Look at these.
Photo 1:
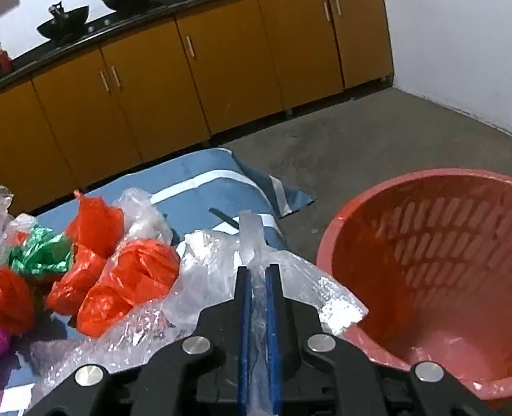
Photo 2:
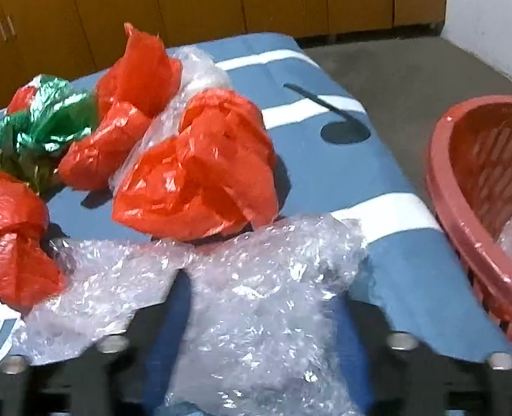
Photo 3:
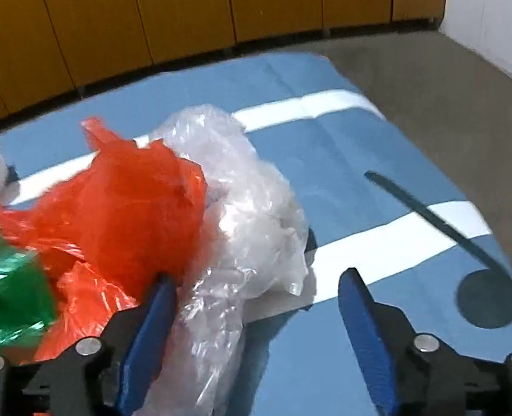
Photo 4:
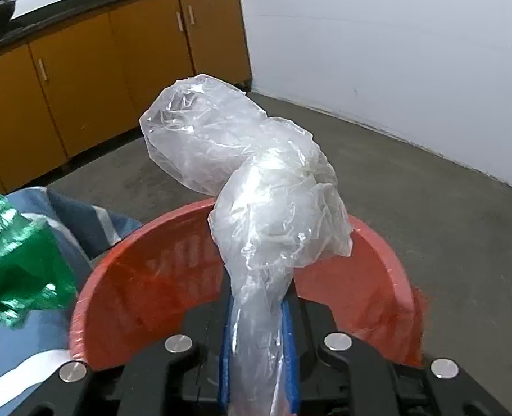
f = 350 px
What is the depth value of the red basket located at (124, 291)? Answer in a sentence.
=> I'd say 318 millimetres.
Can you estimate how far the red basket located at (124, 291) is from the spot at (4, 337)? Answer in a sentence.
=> I'd say 134 millimetres.
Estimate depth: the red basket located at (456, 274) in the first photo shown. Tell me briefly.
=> Around 401 millimetres.
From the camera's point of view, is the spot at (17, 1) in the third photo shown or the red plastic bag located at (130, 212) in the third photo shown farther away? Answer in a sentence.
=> My answer is the spot at (17, 1) in the third photo shown.
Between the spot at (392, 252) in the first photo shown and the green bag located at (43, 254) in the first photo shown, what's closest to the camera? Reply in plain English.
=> Should be the green bag located at (43, 254) in the first photo shown.
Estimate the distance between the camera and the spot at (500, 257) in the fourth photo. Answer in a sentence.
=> I'd estimate 807 millimetres.
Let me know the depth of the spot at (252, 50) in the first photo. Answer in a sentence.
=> It's 1584 millimetres away.
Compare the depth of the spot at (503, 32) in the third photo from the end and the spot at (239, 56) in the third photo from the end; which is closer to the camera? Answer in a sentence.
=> It looks like the spot at (239, 56) in the third photo from the end is nearer.
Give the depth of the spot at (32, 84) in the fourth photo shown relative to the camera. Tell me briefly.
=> Around 1273 millimetres.
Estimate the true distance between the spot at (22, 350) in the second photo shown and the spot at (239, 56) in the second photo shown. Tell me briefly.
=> Estimated: 370 millimetres.
